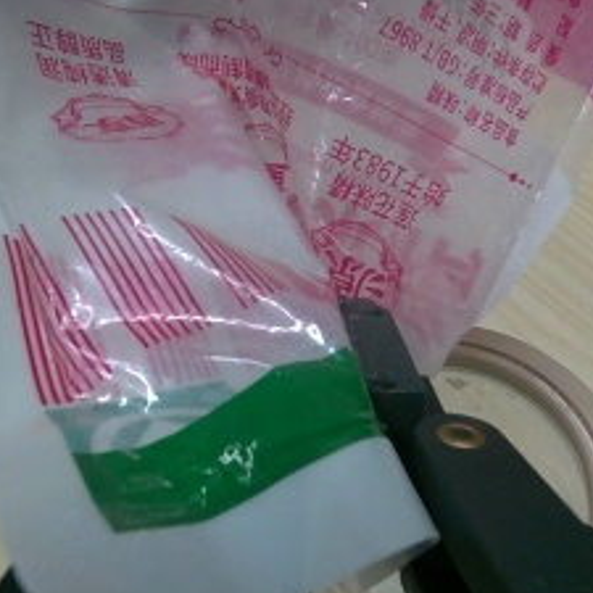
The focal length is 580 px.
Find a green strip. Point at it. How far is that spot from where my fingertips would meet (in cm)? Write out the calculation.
Where the fingertips would meet: at (329, 341), depth ≈ 11.2 cm
Green strip: at (169, 483), depth ≈ 6.4 cm
Forward = object depth − fingertip depth = 6.4 − 11.2 = -4.8 cm
Right of the fingertips ≈ -2.1 cm
Down from the fingertips ≈ 1.3 cm
Straight-line distance = √(forward² + right² + down²) = √((-4.8)² + (-2.1)² + 1.3²) = 5.4 cm
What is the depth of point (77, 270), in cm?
8.1
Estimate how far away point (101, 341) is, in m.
0.076
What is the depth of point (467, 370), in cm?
14.9
